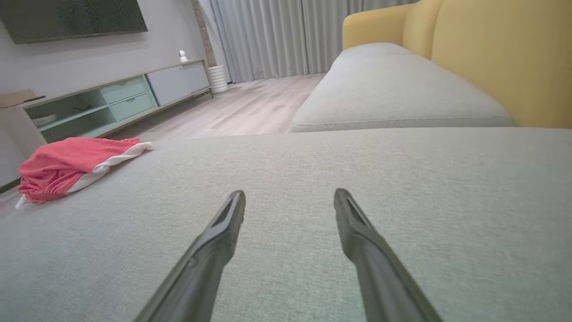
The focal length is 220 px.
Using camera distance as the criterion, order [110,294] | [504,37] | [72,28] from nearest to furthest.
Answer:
[110,294], [504,37], [72,28]

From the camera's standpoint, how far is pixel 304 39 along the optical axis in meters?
3.264

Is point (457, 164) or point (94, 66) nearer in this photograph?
point (457, 164)

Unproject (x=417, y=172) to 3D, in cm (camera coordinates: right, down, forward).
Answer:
(15.2, -0.7, 25.3)

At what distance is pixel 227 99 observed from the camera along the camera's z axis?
279.5 centimetres

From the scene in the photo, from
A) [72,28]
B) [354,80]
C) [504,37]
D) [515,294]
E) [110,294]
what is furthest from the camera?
[72,28]

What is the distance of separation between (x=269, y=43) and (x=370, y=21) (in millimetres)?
1737

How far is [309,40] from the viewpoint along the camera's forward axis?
10.687 ft

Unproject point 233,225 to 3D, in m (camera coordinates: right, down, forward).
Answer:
(-0.021, 0.018, 0.088)

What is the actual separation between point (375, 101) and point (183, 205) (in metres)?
0.549

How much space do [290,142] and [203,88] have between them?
2.882m

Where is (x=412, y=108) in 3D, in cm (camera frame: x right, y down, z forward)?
(31.1, -17.3, 53.5)

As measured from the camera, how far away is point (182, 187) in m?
0.314

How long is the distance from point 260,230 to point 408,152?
0.732 feet

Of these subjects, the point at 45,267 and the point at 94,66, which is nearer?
the point at 45,267

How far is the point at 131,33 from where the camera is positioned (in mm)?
2242

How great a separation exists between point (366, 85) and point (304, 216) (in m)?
0.639

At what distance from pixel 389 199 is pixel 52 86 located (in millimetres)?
2563

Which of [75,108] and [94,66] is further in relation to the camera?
[94,66]

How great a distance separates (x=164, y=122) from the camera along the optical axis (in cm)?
228.8

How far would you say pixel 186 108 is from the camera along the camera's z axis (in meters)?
2.763

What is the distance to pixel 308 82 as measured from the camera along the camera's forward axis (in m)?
2.950

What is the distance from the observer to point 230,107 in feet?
7.803
